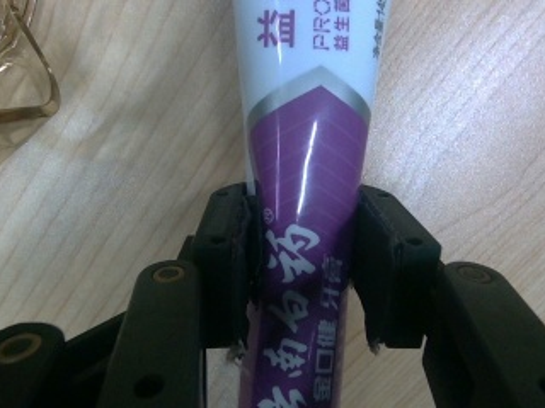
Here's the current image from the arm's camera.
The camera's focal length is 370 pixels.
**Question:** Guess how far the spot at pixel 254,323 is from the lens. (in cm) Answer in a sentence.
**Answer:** The spot at pixel 254,323 appears at a camera distance of 8.5 centimetres.

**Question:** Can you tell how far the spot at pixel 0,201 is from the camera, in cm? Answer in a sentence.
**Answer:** The camera sees the spot at pixel 0,201 at a depth of 10.9 centimetres.

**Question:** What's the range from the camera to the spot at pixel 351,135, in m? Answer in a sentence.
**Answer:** Along the camera's viewing axis, the spot at pixel 351,135 is 0.076 metres out.

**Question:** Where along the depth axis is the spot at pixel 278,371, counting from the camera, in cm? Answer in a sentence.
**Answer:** The distance from the camera to the spot at pixel 278,371 is 8.2 centimetres.

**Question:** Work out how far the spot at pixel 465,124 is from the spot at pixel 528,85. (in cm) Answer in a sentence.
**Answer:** The actual distance between the spot at pixel 465,124 and the spot at pixel 528,85 is close to 1.9 centimetres.

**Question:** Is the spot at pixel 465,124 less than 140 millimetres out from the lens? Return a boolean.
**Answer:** true

